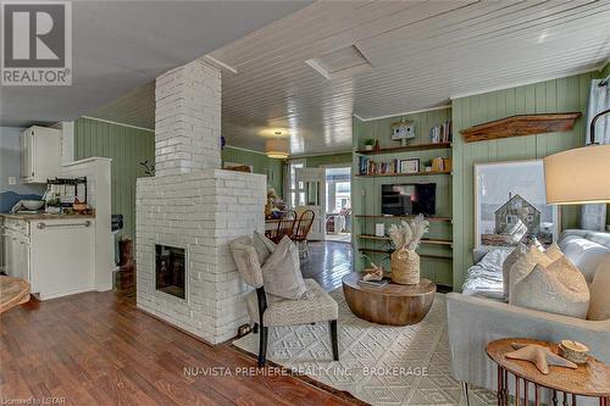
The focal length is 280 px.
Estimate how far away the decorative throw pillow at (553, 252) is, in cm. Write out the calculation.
Edge pixels: (549, 245), (558, 259)
Real span ≈ 10.4 cm
Span in the image = √((558 - 549)² + (259 - 245)²) = 17 px
Distance = focal length × real span / span in the image = 280 × 10.4 / 17 = 171.3 cm
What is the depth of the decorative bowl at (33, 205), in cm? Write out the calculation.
Edge pixels: (19, 202), (44, 202)
Real span ≈ 34.9 cm
Span in the image = 44 - 19 = 25 px
Distance = focal length × real span / span in the image = 280 × 34.9 / 25 = 390.9 cm
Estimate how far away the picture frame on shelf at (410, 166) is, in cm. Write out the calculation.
Edge pixels: (399, 166), (419, 166)
Real span ≈ 31.9 cm
Span in the image = 419 - 399 = 20 px
Distance = focal length × real span / span in the image = 280 × 31.9 / 20 = 446.6 cm
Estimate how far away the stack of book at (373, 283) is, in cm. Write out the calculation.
Edge pixels: (357, 283), (388, 283)
Real span ≈ 31.0 cm
Span in the image = 388 - 357 = 31 px
Distance = focal length × real span / span in the image = 280 × 31.0 / 31 = 280.0 cm
